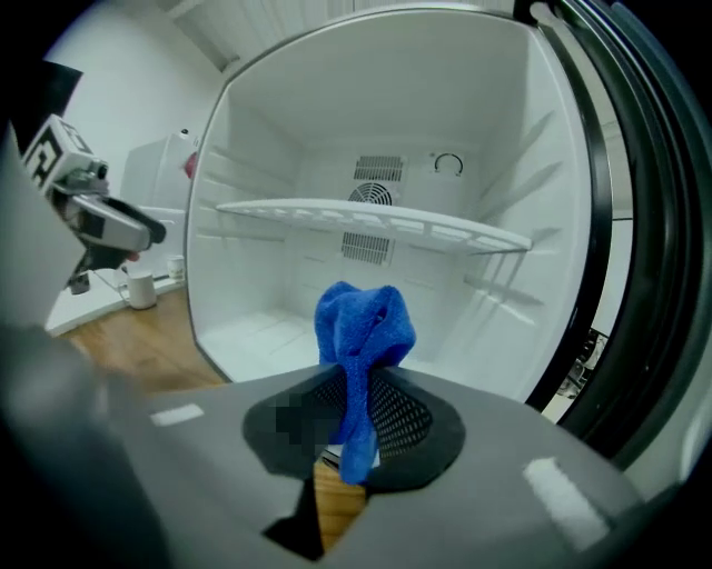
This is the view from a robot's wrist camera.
the spot at pixel [447, 222] distance from lens: 10.0cm.
the spot at pixel [235, 303] depth: 26.5cm.
depth to the spot at pixel [478, 380]: 10.8cm.
the spot at pixel [434, 271] or the spot at pixel [372, 382] nearer camera: The spot at pixel [372, 382].
the spot at pixel [343, 139] distance from lens: 27.5cm.
estimated 3D distance, the spot at pixel [372, 382] to the spot at pixel [434, 271]: 21.9cm.
the spot at pixel [387, 259] z distance from camera: 29.2cm.
